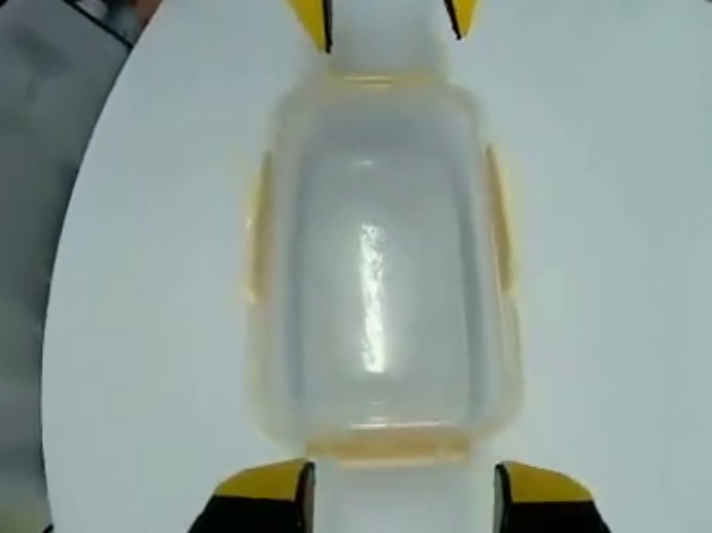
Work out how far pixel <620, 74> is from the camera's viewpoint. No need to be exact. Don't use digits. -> Twenty-eight centimetres
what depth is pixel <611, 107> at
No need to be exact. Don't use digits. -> Twenty-seven centimetres
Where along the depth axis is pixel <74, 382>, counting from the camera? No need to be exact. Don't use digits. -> Twenty-two centimetres
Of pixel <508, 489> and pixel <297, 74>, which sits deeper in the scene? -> Pixel <297, 74>
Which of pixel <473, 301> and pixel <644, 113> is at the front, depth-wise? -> Pixel <473, 301>
